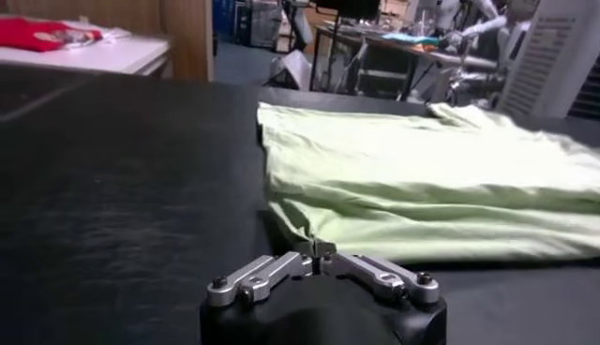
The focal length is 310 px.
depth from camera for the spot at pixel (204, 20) 35.3 inches.
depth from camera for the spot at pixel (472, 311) 7.5 inches.
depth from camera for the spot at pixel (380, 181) 11.4 inches.
